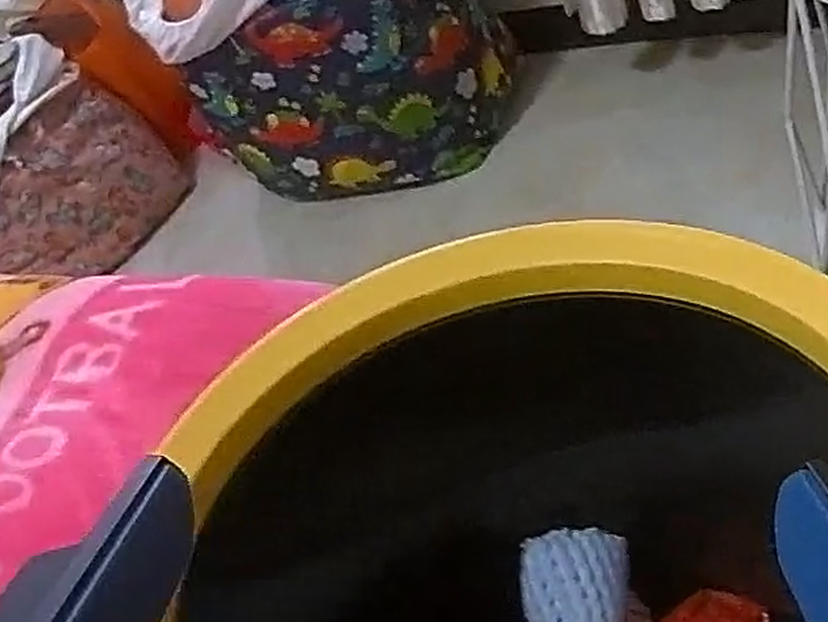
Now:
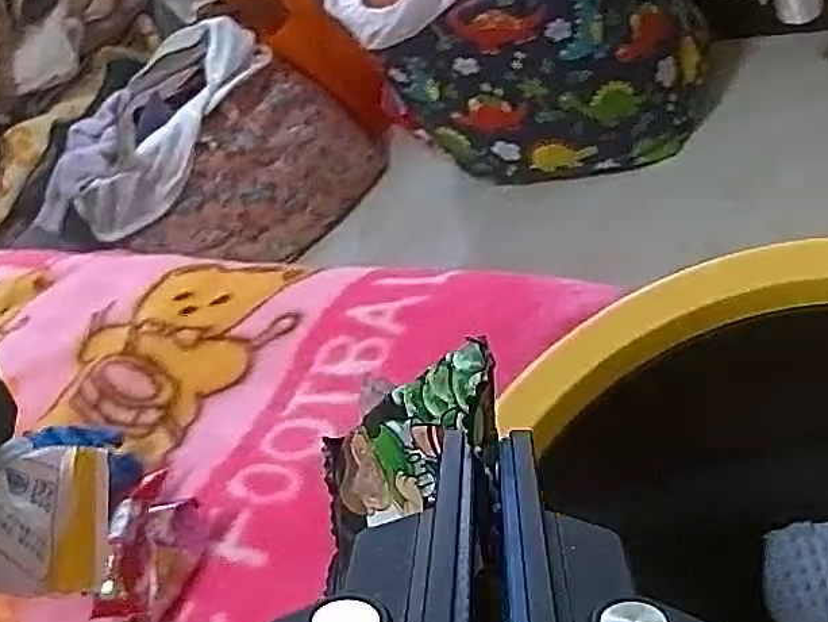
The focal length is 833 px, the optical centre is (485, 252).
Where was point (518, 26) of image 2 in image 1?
[314, 38]
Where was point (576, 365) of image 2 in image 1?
[278, 362]
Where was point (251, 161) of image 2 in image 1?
[56, 181]
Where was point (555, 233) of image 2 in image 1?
[355, 248]
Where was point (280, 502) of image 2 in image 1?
[13, 511]
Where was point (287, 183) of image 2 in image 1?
[91, 203]
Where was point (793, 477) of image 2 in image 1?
[553, 483]
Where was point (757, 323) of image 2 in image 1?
[474, 316]
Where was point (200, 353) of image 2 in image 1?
out of view
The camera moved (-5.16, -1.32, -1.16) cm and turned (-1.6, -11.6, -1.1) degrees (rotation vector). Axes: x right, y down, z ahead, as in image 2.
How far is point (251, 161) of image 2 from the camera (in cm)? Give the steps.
In image 1: (56, 181)
Lens distortion: too large to triangulate
Depth ≈ 148.1 cm
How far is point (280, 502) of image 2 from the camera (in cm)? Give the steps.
In image 1: (13, 511)
Lens distortion: too large to triangulate
Depth ≈ 37.5 cm
